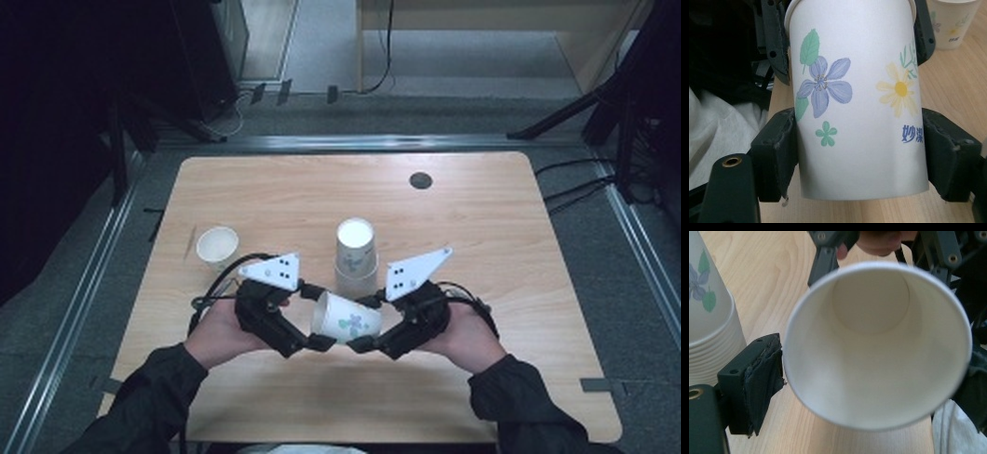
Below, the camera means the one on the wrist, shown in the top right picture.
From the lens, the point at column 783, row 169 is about 69 mm away.
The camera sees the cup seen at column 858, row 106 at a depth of 69 mm.
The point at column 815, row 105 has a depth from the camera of 74 mm.
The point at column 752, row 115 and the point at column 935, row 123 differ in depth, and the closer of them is the point at column 935, row 123.
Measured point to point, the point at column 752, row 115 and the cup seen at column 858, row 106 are 277 mm apart.
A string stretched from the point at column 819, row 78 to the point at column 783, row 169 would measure 34 mm.
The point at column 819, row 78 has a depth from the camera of 73 mm.
